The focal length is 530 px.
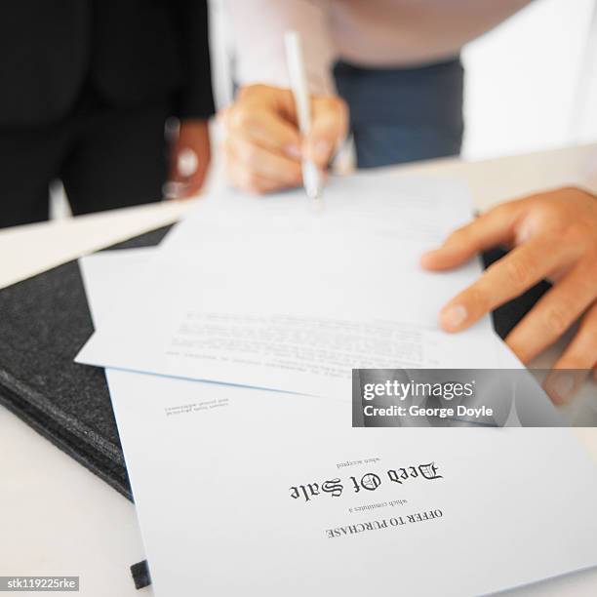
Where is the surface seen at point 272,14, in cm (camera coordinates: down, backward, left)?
(-43, -81, 4)

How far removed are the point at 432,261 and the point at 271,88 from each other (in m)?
0.40

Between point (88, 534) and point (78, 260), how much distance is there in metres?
0.33

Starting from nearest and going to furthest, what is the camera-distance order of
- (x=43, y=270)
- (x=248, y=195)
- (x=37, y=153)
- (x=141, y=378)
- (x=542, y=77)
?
(x=141, y=378) → (x=43, y=270) → (x=248, y=195) → (x=37, y=153) → (x=542, y=77)

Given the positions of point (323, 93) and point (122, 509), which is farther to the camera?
point (323, 93)

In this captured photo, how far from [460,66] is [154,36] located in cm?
64

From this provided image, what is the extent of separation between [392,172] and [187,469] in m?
0.62

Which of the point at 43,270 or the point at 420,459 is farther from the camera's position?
the point at 43,270

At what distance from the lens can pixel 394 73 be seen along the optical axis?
108 centimetres

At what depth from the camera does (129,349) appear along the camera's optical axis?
431 millimetres

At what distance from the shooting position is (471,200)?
67 centimetres

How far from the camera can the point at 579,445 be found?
0.36 meters

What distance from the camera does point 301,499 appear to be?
0.32 metres

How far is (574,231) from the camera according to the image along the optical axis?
1.62 feet

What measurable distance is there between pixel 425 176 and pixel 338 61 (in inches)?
18.8

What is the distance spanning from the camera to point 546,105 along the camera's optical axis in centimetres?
220

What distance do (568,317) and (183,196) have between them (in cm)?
113

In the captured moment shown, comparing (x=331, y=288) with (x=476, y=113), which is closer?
(x=331, y=288)

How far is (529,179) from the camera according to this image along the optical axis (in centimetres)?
79

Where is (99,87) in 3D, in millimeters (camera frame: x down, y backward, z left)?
(-410, -1035, 385)

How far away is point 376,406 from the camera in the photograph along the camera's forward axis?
14.9 inches

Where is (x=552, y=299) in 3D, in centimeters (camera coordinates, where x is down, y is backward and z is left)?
(0, -46, -22)

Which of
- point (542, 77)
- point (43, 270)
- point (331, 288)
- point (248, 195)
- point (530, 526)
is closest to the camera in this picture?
point (530, 526)
